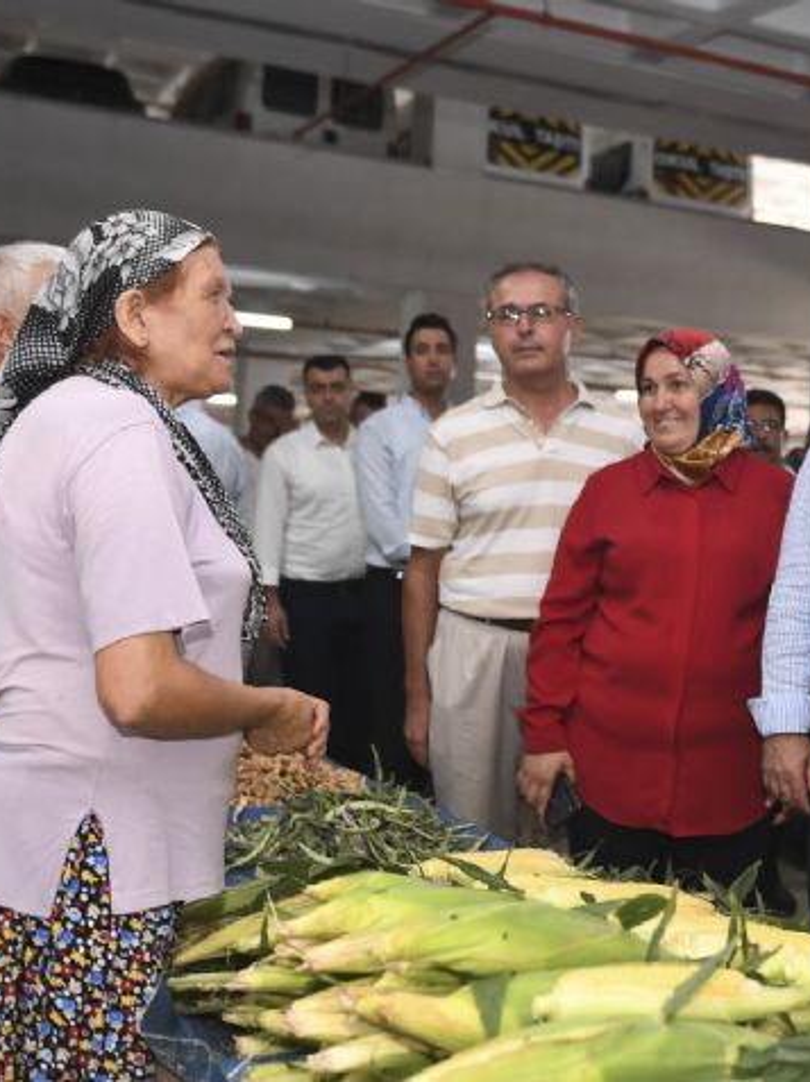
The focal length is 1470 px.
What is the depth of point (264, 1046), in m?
1.412
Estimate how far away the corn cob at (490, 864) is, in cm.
189.4
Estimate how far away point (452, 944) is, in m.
1.336
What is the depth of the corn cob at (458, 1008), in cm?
123.4
